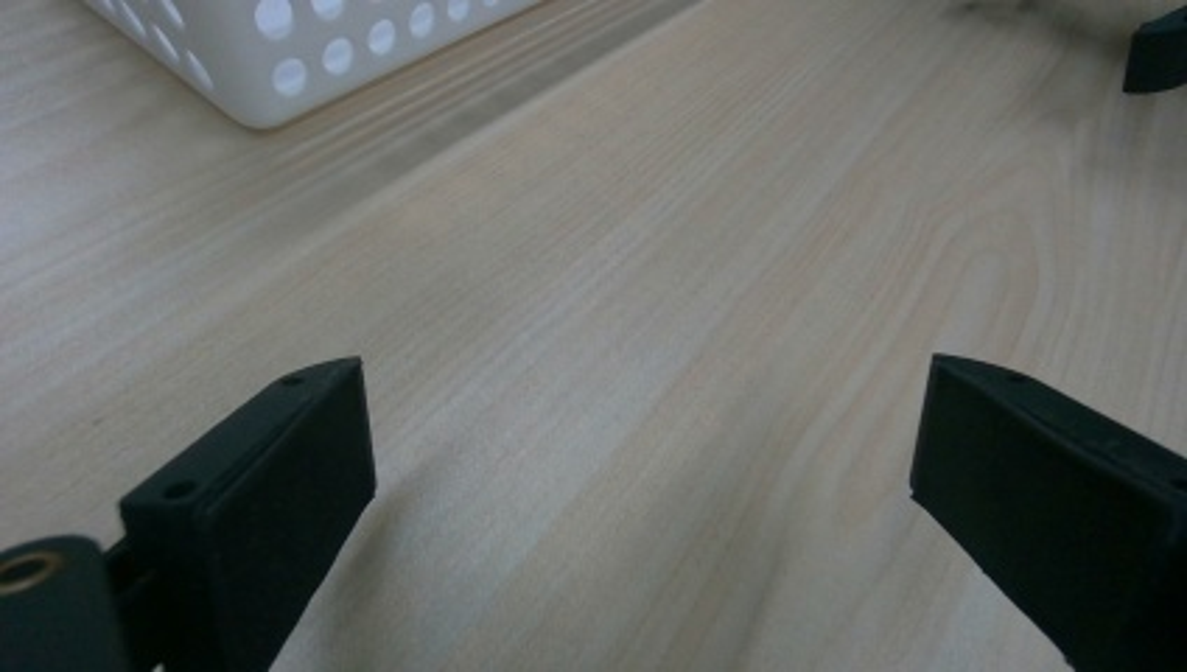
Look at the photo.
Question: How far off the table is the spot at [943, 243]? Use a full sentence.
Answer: Relative to the table, the height of the spot at [943, 243] is 0.000 metres.

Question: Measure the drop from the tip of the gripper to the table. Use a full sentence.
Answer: The fingertips are 0.016 metres off the table.

